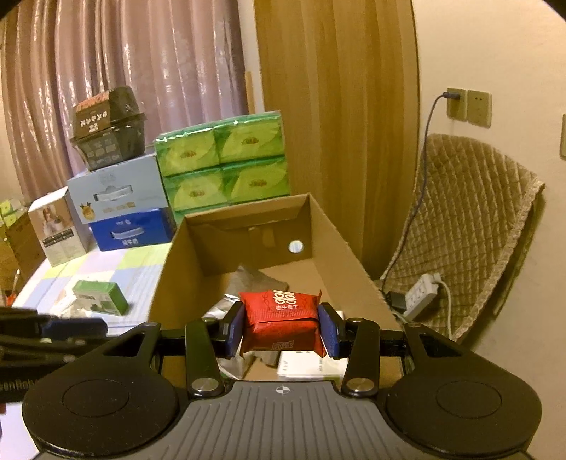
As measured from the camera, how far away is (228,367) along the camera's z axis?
0.296 meters

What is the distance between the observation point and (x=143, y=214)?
1.858 ft

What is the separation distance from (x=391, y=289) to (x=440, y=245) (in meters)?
0.251

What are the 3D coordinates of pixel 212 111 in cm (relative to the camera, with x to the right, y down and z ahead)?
(-39.8, -75.6, 134.1)

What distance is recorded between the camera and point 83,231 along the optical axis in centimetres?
60.5

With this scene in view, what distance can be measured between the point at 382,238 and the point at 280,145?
62.0 cm

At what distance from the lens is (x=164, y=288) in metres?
0.283

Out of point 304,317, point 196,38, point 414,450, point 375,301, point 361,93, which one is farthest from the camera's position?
point 196,38

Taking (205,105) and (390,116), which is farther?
(205,105)

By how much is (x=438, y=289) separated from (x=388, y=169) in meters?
0.422

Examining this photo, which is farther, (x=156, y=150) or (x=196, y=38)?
(x=196, y=38)

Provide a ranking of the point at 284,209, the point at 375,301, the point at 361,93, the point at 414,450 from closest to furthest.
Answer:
1. the point at 414,450
2. the point at 375,301
3. the point at 284,209
4. the point at 361,93

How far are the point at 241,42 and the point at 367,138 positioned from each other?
1.014 meters

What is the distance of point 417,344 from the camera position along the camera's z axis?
0.236 feet

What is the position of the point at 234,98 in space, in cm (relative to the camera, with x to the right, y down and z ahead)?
(-26.5, -81.9, 131.4)

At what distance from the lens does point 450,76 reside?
0.523 meters

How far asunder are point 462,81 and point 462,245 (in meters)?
0.449

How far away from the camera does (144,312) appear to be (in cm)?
41.7

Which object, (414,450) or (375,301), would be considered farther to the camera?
(375,301)

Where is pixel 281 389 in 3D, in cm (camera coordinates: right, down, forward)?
(0.0, 3.3, 5.5)

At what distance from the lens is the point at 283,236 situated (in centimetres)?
46.3

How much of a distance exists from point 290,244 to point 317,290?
99 millimetres

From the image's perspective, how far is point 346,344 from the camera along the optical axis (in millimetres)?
95
